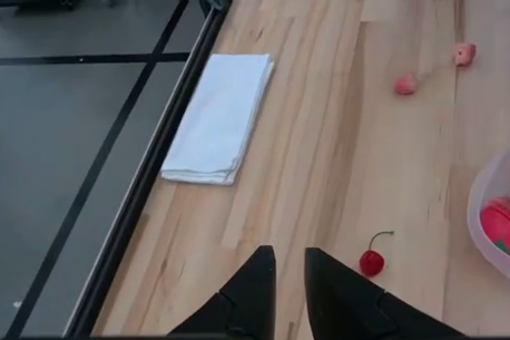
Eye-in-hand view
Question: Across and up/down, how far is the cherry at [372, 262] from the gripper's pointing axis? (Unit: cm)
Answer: right 11.3 and down 13.4

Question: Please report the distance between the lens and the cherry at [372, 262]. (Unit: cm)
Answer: 38.4

